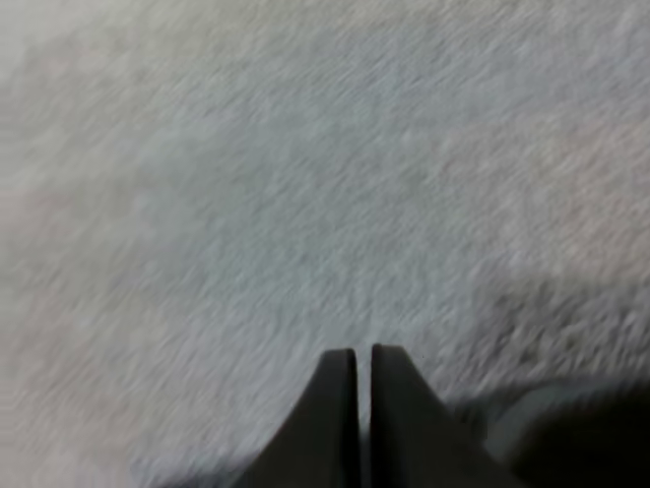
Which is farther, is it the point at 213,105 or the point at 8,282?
the point at 8,282

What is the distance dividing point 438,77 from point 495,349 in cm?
10.0

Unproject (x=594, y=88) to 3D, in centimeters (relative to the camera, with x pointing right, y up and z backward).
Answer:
(8.0, 5.0, -19.0)

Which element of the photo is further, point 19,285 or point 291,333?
point 19,285

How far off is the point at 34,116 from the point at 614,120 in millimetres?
348

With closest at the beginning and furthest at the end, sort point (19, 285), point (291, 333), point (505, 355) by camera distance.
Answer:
point (505, 355), point (291, 333), point (19, 285)

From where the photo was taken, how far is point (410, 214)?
0.217 m

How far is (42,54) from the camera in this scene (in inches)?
16.10

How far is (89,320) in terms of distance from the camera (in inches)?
12.24

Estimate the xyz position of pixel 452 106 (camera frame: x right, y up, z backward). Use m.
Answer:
(0.042, 0.052, -0.218)

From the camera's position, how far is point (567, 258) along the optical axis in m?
0.183

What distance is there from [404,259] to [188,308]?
10.8cm

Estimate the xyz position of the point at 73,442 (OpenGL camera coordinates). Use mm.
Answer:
(-123, -90, -296)

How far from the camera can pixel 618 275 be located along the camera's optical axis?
174 millimetres

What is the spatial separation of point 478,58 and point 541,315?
9.3 centimetres

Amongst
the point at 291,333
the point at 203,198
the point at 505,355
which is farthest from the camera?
the point at 203,198

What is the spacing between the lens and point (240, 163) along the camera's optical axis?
0.902 ft

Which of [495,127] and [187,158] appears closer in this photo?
[495,127]

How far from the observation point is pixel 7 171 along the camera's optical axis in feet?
1.310

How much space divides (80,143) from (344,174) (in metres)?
0.192

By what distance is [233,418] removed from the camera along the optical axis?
0.797 ft

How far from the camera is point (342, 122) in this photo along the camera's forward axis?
246 millimetres

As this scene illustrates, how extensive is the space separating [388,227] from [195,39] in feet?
0.536
